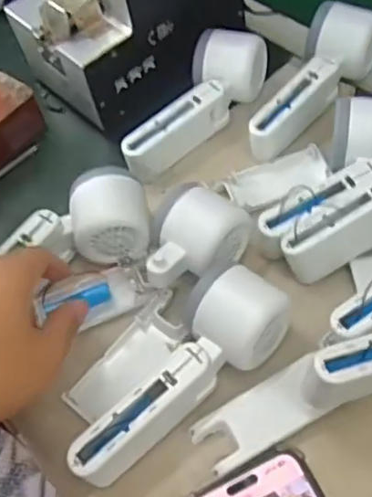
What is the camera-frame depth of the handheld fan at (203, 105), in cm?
53.2
